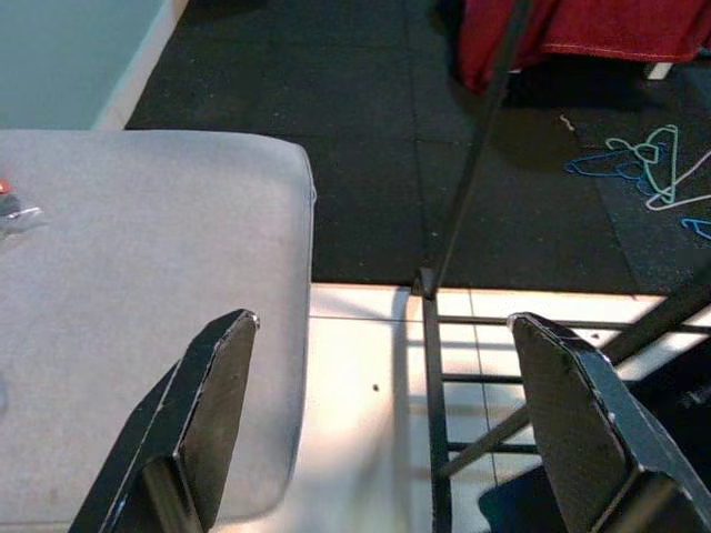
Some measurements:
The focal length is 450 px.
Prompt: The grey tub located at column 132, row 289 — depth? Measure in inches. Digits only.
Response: 20.5

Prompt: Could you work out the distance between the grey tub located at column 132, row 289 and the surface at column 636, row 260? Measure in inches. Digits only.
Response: 41.2

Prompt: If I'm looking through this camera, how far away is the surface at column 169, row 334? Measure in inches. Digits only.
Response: 19.4

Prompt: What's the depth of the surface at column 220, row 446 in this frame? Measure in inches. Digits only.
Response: 3.4

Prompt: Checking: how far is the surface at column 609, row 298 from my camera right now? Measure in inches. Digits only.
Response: 39.3

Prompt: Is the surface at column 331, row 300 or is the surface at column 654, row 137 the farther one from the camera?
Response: surface at column 654, row 137

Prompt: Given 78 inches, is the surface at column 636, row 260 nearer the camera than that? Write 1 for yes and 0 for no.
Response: 1

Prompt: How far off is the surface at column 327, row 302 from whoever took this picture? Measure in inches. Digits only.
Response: 37.7

